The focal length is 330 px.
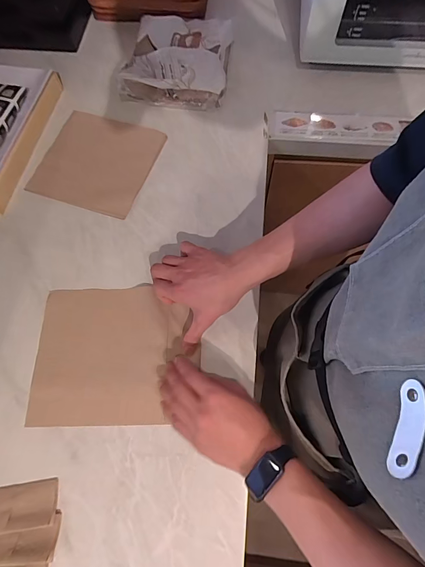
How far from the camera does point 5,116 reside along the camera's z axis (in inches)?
23.60

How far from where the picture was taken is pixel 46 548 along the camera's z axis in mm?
395

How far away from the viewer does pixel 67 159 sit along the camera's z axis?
629 millimetres

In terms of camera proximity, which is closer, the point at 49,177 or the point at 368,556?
the point at 368,556

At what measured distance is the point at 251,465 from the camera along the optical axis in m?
0.359

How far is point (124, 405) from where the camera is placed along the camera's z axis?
0.467m

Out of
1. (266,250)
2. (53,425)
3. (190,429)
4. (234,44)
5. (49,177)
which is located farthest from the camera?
(234,44)

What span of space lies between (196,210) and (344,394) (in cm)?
39.4

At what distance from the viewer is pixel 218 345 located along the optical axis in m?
0.496

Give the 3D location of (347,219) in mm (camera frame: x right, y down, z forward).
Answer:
(153, -73, 378)

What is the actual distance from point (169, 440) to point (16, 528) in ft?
0.662

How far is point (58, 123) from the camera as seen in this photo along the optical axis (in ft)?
2.248

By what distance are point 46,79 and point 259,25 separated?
47.7 centimetres

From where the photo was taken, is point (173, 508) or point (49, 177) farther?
point (49, 177)

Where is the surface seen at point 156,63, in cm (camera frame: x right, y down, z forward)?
(-10.7, -42.4, 64.2)

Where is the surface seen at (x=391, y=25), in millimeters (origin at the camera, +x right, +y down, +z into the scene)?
(334, -480, 619)

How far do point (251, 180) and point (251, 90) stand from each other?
218 millimetres

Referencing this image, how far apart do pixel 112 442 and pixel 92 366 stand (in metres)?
0.109

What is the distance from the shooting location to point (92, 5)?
2.459ft

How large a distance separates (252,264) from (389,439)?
0.243 meters

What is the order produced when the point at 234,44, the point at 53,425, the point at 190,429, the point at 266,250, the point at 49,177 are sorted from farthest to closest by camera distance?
the point at 234,44
the point at 49,177
the point at 53,425
the point at 266,250
the point at 190,429

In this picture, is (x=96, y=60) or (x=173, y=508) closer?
(x=173, y=508)

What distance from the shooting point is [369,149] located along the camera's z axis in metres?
0.635
